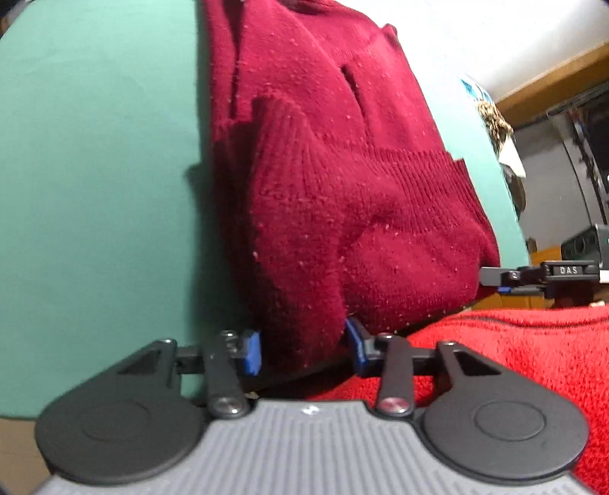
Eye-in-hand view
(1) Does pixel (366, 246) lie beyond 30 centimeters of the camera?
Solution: No
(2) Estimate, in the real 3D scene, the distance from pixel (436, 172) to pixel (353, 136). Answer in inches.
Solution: 3.4
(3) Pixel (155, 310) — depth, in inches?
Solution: 5.5
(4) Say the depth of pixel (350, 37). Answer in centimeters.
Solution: 28.9
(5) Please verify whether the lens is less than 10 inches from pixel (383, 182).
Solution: Yes
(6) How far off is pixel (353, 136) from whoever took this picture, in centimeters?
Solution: 21.7
